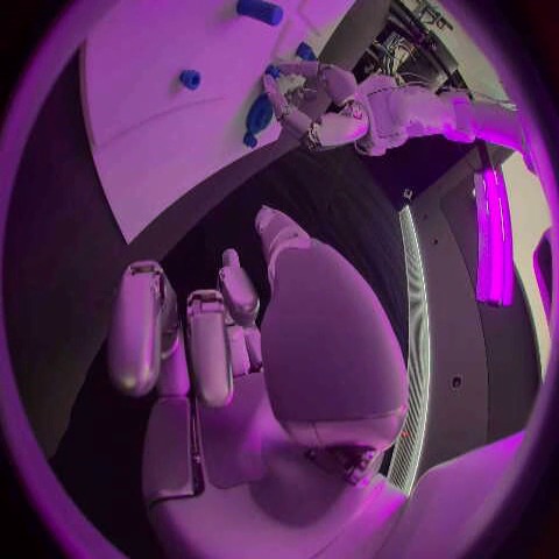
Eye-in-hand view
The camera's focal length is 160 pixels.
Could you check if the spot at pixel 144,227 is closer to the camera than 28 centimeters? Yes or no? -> yes
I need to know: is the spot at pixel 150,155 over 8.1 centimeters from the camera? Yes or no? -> yes
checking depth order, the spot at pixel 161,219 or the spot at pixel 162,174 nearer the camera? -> the spot at pixel 162,174
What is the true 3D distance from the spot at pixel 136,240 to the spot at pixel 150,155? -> approximately 9.6 centimeters
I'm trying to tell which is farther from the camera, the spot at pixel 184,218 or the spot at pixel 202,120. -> the spot at pixel 184,218
